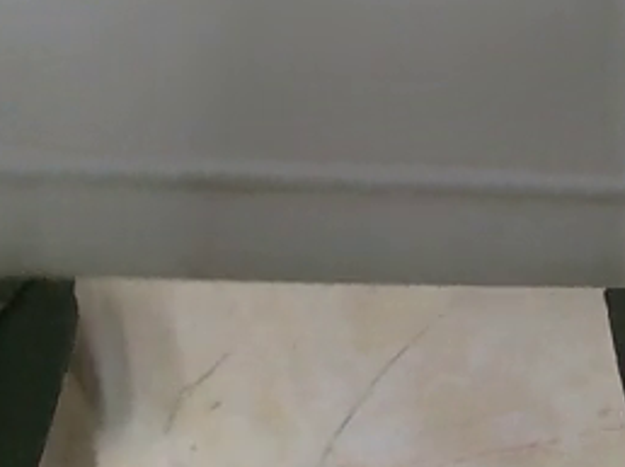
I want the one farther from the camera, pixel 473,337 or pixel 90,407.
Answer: The more distant is pixel 90,407.
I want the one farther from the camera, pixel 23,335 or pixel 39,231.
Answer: The more distant is pixel 23,335.
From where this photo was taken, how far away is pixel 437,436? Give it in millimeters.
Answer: The depth is 240 millimetres.
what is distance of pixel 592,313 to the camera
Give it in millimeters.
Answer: It's roughly 216 millimetres from the lens.
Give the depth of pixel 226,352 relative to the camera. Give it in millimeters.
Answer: Somewhere near 248 millimetres.
